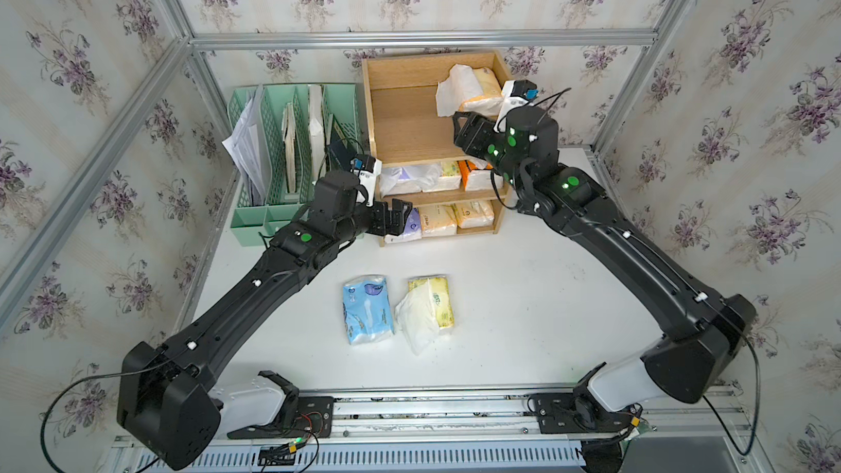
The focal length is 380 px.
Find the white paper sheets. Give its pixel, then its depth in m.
(255, 166), 0.911 m
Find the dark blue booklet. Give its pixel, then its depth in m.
(342, 158), 1.034 m
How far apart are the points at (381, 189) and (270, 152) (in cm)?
38.6
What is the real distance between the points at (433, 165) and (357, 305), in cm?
36.1
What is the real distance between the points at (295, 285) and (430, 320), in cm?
40.7
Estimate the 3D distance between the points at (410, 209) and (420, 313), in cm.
25.5
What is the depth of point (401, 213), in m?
0.687
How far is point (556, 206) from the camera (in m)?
0.504
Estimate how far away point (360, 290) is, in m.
0.888
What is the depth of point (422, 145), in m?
0.789
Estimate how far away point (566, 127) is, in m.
1.218
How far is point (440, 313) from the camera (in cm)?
84.1
